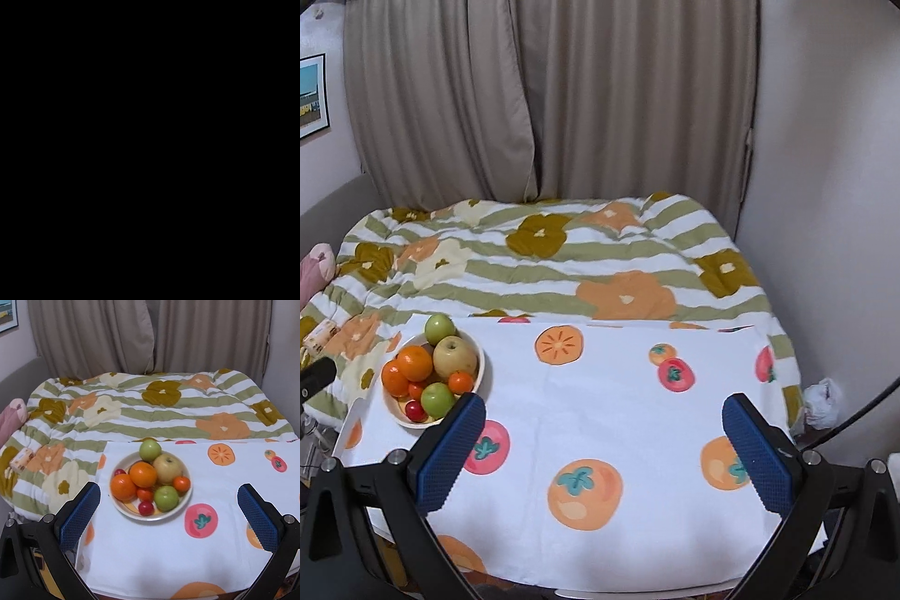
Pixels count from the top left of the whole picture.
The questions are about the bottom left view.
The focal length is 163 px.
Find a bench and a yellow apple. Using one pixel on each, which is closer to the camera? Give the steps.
Bench: at (224, 545), depth ~ 27.0 cm
Yellow apple: at (168, 468), depth ~ 35.1 cm
Depths: 27.0 < 35.1
Closer to the camera: bench
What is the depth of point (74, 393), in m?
1.073
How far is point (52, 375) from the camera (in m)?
1.235
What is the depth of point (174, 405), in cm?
94.5
